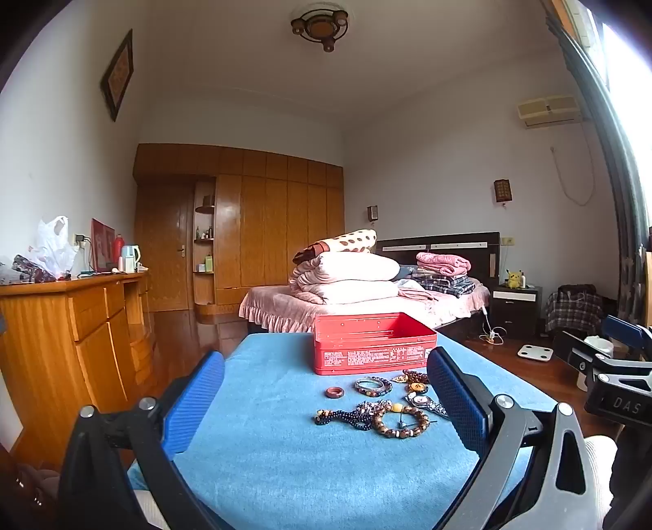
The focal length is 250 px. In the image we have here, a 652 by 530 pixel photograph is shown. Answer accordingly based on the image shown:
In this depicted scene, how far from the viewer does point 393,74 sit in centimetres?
254.0

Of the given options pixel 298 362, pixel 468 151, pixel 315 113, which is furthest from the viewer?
pixel 315 113

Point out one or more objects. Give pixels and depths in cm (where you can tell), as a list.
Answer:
- brown wooden bead bracelet (401, 421)
- bed (368, 306): 145.4 cm
- open red tin box (373, 343): 44.9 cm
- small red ring (334, 391)
- blue cloth-covered table (285, 448): 23.8 cm
- wooden dresser (73, 318)

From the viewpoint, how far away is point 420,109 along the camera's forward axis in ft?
9.395

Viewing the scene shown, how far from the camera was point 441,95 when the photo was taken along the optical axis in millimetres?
2517

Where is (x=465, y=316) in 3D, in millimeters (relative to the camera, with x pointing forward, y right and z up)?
(1862, 1179, -330)

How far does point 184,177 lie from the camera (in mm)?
3106

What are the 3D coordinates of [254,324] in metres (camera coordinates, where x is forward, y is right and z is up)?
(2.339, -0.692, -0.451)

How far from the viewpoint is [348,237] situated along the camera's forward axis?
5.371 ft

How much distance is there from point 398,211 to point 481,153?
1489 millimetres

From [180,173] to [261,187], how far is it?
1291mm

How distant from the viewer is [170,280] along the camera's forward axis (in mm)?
3418

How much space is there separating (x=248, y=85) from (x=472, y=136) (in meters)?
3.173

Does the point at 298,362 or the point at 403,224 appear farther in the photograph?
the point at 403,224

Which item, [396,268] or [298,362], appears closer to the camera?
[298,362]

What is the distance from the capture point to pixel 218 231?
3339 millimetres

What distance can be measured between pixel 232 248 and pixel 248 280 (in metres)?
0.528

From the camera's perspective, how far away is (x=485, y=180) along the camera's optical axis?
227.9 centimetres
